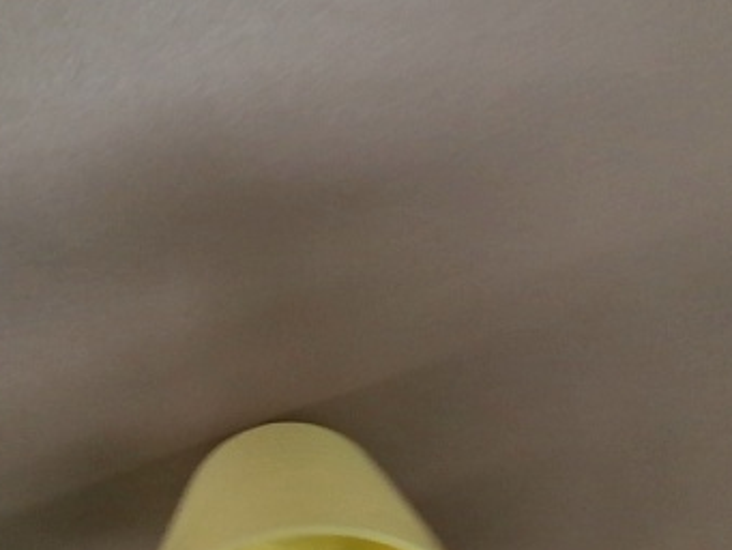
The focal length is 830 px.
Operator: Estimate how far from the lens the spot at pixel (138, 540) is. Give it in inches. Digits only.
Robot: 9.1
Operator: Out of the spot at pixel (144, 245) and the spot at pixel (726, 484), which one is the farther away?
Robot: spot at pixel (726, 484)
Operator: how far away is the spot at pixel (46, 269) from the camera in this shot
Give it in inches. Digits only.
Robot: 8.4
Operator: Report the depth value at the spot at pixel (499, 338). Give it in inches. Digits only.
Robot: 9.4
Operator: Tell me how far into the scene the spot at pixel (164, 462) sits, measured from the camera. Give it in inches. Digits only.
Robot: 9.0
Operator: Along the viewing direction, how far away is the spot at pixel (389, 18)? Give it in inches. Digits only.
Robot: 8.6
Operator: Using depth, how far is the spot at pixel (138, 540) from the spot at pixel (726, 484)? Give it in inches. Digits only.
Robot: 7.1
